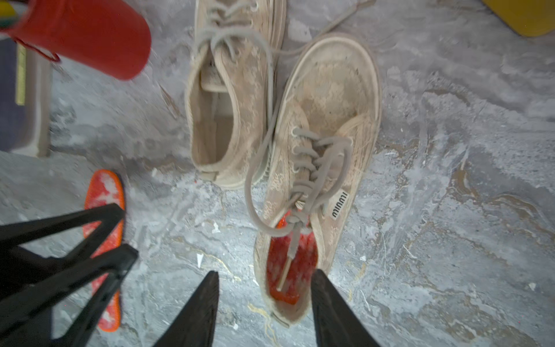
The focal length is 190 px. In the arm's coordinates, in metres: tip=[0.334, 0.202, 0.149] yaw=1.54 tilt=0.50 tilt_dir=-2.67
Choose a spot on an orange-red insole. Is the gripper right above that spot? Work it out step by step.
Orange-red insole: pixel (297, 261)
Where the gripper would land: (287, 236)
Error right in the picture ≈ 0.007 m
Error up in the picture ≈ -0.023 m
Picture right, in the arm's axes = (cos(yaw), sin(yaw)) = (cos(1.54), sin(1.54)) = (0.031, 1.000)
Picture up, in the arm's axes = (-sin(yaw), cos(yaw)) = (-1.000, 0.031)
Move = error right × picture right + error up × picture up = 0.007 × (0.031, 1.000) + (-0.023) × (-1.000, 0.031) = (0.023, 0.006) m
New position = tip + move = (0.334, 0.202) + (0.023, 0.006) = (0.357, 0.208) m
Length of the move = √(0.023² + 0.006²) = 0.024 m
Lined up (within 0.02 m)? 0.024 ≥ 0.02, so no
